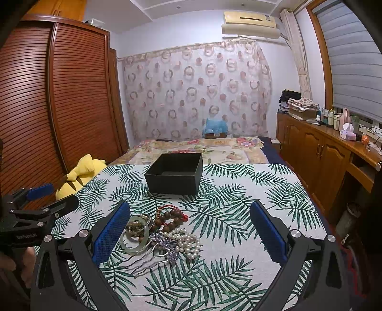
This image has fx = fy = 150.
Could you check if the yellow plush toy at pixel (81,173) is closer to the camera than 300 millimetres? No.
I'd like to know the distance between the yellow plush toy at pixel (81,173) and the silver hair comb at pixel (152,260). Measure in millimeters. 720
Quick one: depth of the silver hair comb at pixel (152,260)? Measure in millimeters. 200
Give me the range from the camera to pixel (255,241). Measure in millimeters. 209
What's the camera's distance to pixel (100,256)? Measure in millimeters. 59
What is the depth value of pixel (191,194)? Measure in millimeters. 347
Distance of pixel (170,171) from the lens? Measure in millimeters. 455
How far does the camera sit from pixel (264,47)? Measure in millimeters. 1499
